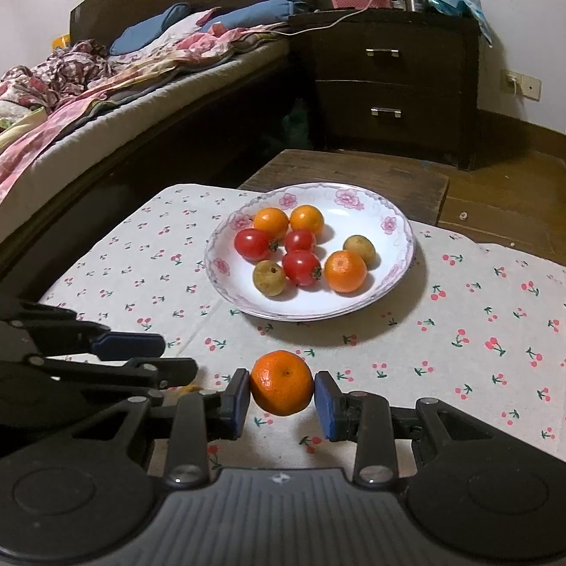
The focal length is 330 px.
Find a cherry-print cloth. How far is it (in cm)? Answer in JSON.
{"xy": [489, 329], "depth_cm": 22.1}
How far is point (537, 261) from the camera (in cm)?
24.4
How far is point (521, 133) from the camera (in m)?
0.890
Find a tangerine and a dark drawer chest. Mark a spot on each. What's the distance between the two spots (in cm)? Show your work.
Tangerine: pixel (281, 378), depth ~ 14.0 cm
Dark drawer chest: pixel (394, 77), depth ~ 73.5 cm
Gap in the image plane ~ 76.2 cm
Depth gap = 73.5 - 14.0 = 59.5 cm
Straight-line distance = sqrt(gap in the image plane**2 + depth gap**2) = sqrt(76.2**2 + 59.5**2) = 96.7 cm
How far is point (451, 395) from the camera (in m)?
0.196
